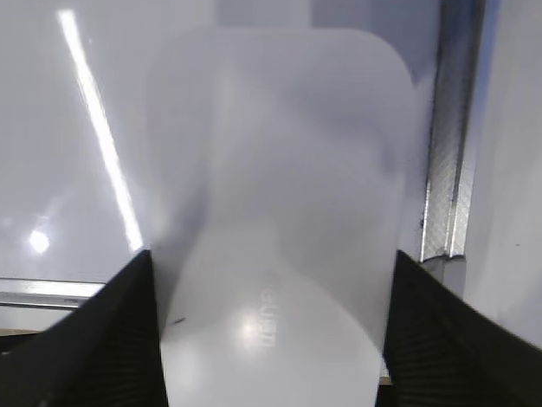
Distance of the spot at x=231, y=118 from the lens? Round it.
Around 9 cm.
Distance of the spot at x=190, y=341 from the lens? Round it.
Around 11 cm.
Distance of the spot at x=505, y=10 from the lens? Round it.
Around 15 cm.
